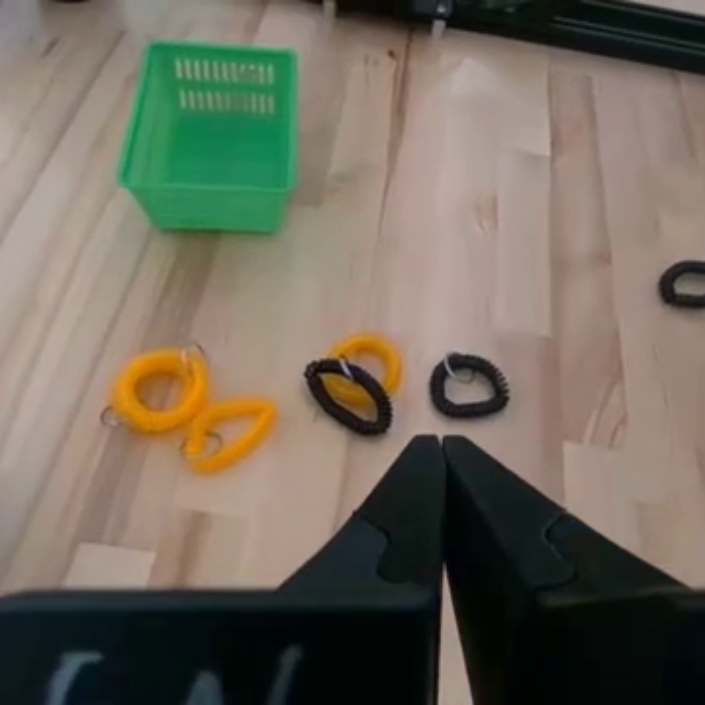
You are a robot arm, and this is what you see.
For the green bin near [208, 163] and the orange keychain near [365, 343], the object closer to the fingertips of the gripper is the orange keychain.
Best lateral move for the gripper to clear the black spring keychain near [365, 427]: right.
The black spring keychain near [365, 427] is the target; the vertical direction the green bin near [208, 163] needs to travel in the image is down.
